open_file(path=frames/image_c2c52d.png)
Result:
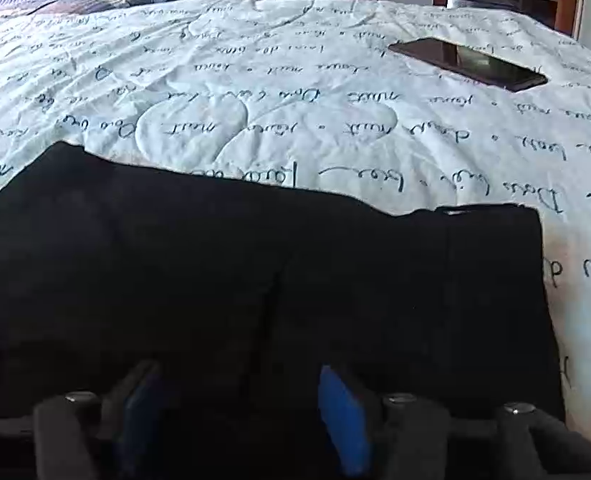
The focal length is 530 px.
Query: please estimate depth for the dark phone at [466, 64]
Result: 492 mm.
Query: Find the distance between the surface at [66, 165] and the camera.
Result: 292 mm.
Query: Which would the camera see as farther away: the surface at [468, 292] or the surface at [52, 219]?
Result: The surface at [52, 219].
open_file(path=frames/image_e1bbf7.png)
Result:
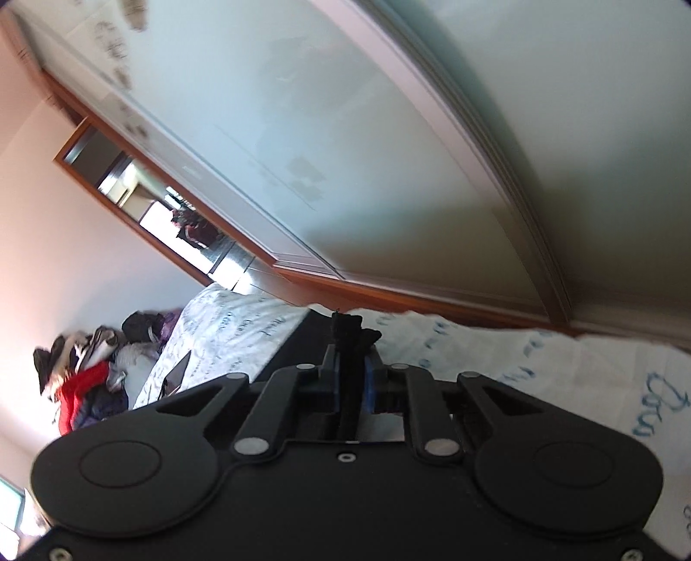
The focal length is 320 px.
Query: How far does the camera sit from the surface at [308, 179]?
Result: 636 mm.
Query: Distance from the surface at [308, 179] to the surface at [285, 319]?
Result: 410 mm.
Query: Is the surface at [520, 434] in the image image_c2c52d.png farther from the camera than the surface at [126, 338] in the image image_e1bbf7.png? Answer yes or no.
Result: No.
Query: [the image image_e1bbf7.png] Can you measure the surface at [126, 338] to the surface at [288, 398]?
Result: 2765 mm.
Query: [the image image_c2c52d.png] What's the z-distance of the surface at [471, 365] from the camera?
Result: 167 mm.
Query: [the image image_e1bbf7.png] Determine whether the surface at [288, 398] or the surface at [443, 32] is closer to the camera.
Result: The surface at [288, 398].
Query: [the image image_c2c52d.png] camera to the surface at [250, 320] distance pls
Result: 189 mm.
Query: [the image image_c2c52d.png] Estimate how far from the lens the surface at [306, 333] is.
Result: 183 mm.
